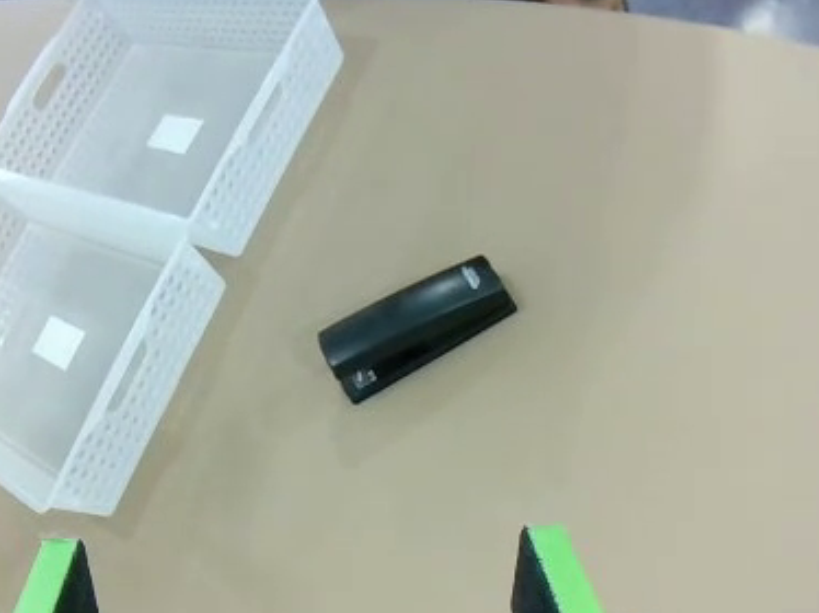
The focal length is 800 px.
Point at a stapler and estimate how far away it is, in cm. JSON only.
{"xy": [417, 331], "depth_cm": 45.8}
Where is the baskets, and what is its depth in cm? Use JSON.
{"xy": [141, 379], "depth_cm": 53.1}
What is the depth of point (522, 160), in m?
0.510
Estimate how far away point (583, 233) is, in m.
0.470
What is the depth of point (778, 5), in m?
1.401
